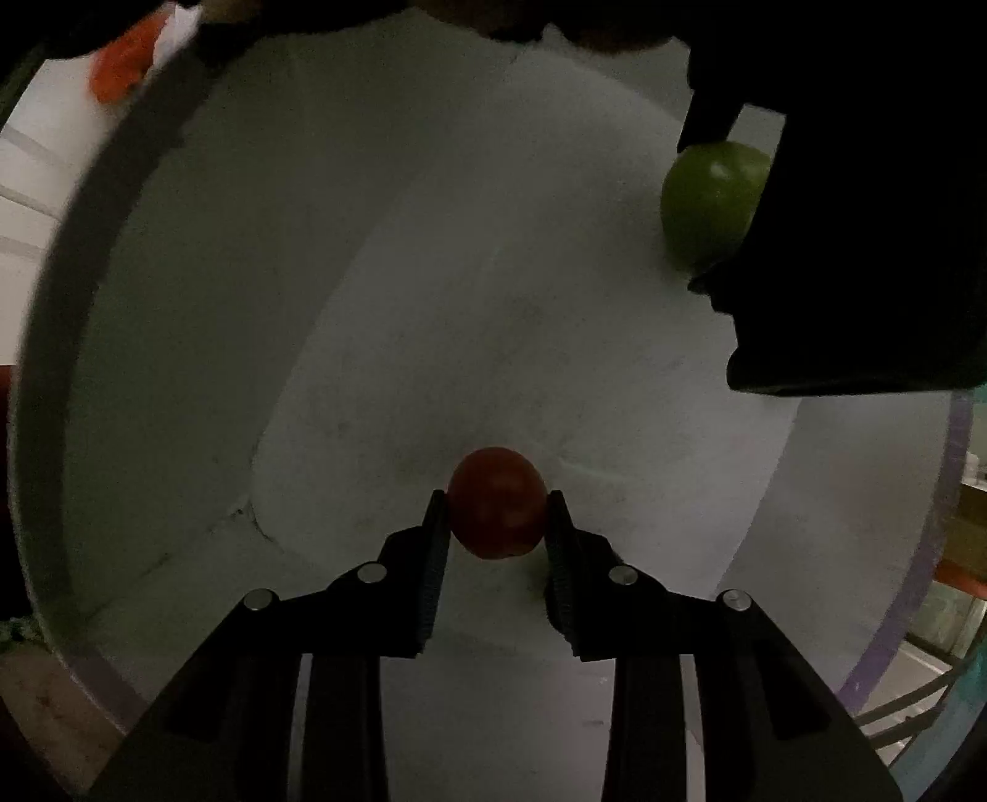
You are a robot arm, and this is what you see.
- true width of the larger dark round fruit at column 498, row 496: 30mm
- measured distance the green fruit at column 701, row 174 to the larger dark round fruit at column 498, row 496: 155mm
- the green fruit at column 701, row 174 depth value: 123mm
